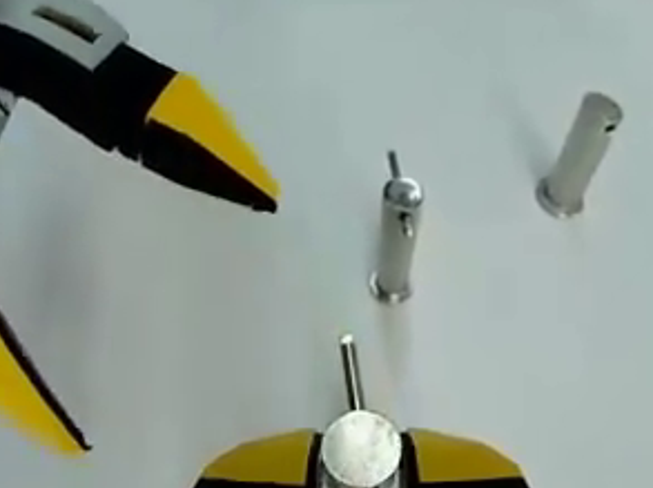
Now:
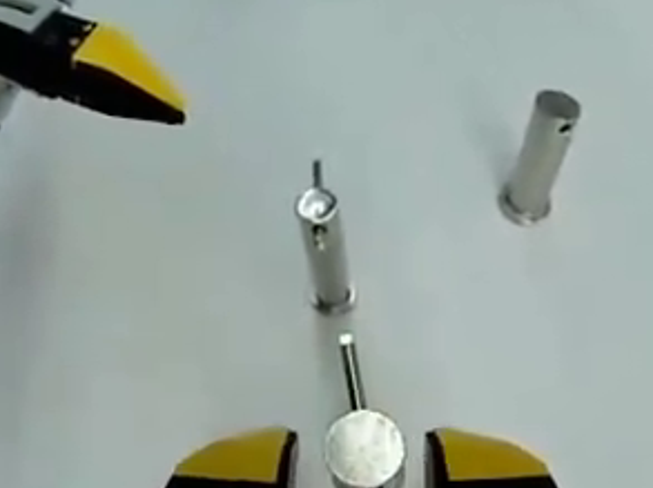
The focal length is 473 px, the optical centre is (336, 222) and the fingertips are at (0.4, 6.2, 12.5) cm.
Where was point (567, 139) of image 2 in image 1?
[608, 139]
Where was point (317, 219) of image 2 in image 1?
[406, 207]
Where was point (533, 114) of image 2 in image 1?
[579, 115]
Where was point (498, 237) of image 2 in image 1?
[539, 230]
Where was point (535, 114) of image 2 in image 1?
[581, 115]
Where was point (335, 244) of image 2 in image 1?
[415, 232]
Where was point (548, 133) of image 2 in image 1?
[592, 132]
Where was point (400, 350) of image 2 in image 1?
[447, 344]
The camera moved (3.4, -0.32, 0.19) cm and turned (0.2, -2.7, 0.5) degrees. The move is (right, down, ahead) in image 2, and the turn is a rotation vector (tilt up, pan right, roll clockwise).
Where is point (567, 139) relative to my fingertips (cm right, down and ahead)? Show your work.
Match in image 1: (608, 139)
Lens distortion: too large to triangulate
Depth by eye ~ 17.3 cm
Right of the camera ~ 9.3 cm
Down from the camera ~ -3.4 cm
From the fingertips = (right, down, depth) - fingertips = (9.3, -3.4, 17.3) - (0.4, 6.2, 12.5) = (8.9, -9.6, 4.8) cm
Between the fingers? no
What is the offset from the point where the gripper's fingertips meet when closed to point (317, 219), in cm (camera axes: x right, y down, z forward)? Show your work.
Match in image 1: (406, 207)
Lens distortion: small
Without the rotation = (406, 207) rotated by (-0.2, 2.7, -0.5) degrees = (429, 208)
Disparity in x = 429 - 317 = 112 px
Pixels from centre = 429 - 336 = 93 px
Depth = (focal length * move right - pixels from centre * move ahead) / disparity = (473 * 3.4 - 93 * 0.19) / 112 = (1608.2 - 17.67) / 112 = 1590.53 / 112 = 14.2 cm
Right of the camera = (x - centre x) * depth / focal length = (317 - 336) * 14.2 / 473 = -0.6 cm
Down from the camera = (y - centre y) * depth / focal length = (219 - 222) * 14.2 / 473 = -0.1 cm
From the fingertips = (right, down, depth) - fingertips = (-0.6, -0.1, 14.2) - (0.4, 6.2, 12.5) = (-1.0, -6.3, 1.7) cm
Between the fingers? no
